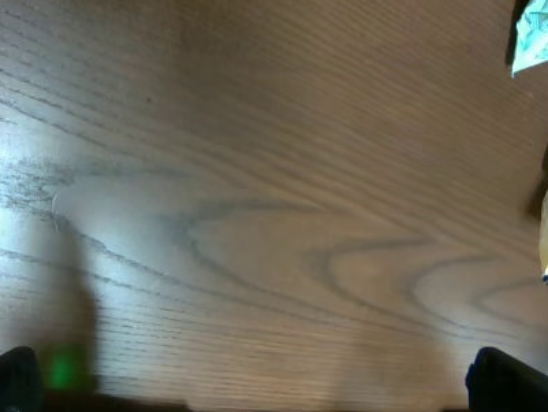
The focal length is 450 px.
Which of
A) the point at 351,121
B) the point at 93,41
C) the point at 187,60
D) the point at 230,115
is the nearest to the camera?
the point at 93,41

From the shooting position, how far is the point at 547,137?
36.7cm

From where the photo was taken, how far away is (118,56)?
0.722 ft

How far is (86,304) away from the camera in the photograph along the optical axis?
27.6 centimetres

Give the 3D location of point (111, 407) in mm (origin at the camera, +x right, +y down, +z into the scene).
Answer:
(-123, 152, 323)

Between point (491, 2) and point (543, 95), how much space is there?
0.097 metres

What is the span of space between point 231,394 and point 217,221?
17.0cm

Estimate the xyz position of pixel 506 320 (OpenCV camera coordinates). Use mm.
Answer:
(242, 121, 472)

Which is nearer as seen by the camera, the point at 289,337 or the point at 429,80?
the point at 429,80

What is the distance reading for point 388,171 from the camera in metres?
0.321

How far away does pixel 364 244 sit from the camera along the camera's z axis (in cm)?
34.4

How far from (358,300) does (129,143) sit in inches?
9.00

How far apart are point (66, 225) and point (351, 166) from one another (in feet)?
0.608

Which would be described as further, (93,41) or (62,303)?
(62,303)

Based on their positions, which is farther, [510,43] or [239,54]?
[510,43]

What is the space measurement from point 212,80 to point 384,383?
0.348 meters

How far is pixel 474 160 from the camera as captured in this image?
34.8 centimetres

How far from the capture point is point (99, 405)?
31.8 centimetres

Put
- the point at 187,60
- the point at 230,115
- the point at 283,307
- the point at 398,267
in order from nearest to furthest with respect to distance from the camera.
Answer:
the point at 187,60 → the point at 230,115 → the point at 283,307 → the point at 398,267

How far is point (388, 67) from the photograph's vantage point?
0.926ft

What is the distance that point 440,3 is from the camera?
10.87 inches

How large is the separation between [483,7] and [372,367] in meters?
0.312

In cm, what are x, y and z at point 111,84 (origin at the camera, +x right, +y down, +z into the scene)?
(-8.4, -6.2, 22.4)
